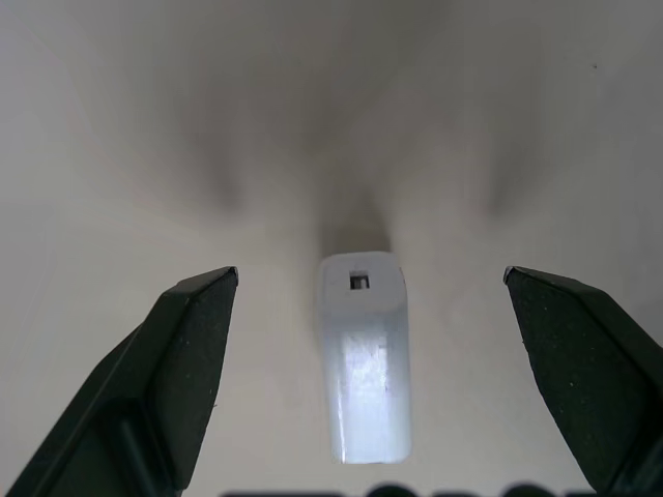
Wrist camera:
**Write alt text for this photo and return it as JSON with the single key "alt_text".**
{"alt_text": "A small white rectangular object with a square hole near one end lies on a pale surface between two dark gripper fingers."}

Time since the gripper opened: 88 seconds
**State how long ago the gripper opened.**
88 seconds ago

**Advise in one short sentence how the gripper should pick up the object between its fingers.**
Center the fingers on its two long sides and close them gently before lifting.

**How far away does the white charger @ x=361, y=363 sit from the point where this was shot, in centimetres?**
Around 10.2 cm.

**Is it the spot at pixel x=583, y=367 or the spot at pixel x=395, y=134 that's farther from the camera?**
The spot at pixel x=395, y=134.

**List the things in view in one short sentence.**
In view are two dark gripper fingers and a small white oblong object on a pale surface.

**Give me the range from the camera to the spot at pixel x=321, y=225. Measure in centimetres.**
Around 12.4 cm.

